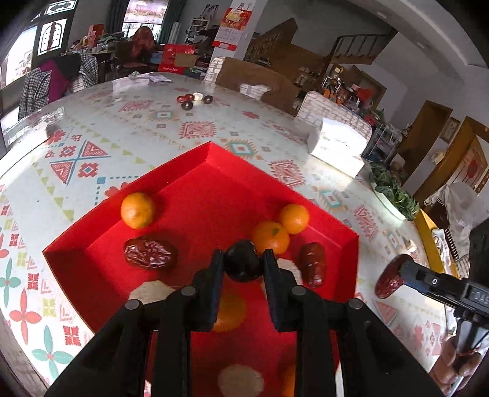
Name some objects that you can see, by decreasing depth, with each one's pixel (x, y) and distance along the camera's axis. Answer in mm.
- red cardboard box: [167, 64]; 1894 mm
- brown chair: [234, 73]; 751 mm
- green leafy vegetable: [387, 185]; 403 mm
- white tissue box: [337, 144]; 378 mm
- red box tray: [208, 198]; 212 mm
- small orange fruit: [295, 218]; 193 mm
- small orange fruit: [266, 234]; 168 mm
- small orange fruit: [137, 209]; 139 mm
- small orange fruit: [231, 313]; 112 mm

